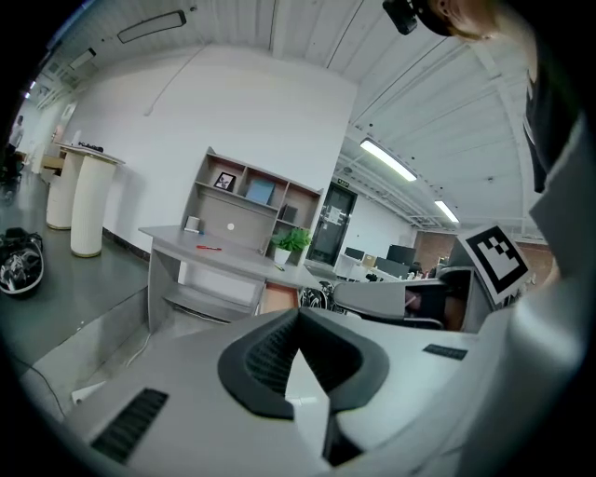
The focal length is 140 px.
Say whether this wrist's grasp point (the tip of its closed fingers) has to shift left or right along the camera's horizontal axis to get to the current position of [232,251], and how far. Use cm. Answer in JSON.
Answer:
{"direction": "left", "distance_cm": 38.7}

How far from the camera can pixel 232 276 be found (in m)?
0.631

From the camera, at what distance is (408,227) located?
440.6cm

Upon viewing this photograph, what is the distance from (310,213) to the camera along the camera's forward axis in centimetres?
108.0

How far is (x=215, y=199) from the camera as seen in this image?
3.124 feet

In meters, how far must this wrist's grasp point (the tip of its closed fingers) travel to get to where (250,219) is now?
0.991

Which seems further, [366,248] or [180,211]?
[366,248]

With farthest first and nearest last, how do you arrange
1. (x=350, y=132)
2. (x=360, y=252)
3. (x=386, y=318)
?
1. (x=360, y=252)
2. (x=350, y=132)
3. (x=386, y=318)

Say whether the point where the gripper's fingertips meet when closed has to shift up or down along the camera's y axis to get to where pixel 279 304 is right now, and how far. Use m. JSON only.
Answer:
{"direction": "down", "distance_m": 0.300}

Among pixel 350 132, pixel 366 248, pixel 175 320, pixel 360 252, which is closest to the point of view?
pixel 175 320

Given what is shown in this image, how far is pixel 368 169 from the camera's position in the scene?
283.7 cm

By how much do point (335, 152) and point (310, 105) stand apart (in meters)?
0.519

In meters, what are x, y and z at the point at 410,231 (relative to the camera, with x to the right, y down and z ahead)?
(4.287, -0.120, 4.433)

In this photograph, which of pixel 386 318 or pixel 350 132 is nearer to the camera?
pixel 386 318

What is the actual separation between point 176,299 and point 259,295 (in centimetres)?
60.7

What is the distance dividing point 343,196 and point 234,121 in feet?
11.635

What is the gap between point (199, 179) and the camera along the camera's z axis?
83.5 centimetres

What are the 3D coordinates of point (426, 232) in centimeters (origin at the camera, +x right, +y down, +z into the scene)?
(464.3, -8.0, 396.9)

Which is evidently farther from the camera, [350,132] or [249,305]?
[350,132]

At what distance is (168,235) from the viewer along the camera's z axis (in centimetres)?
58.4

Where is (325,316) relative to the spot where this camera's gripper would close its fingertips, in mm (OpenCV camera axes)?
(13, 4, -21)

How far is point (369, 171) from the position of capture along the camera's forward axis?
284.3 centimetres

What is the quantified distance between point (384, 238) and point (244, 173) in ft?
15.504

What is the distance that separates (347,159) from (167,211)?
10.208 ft

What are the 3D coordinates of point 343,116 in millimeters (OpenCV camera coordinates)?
(462, -1154, 1100)

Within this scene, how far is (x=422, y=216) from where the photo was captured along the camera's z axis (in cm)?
359.9

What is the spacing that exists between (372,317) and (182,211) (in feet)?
4.184
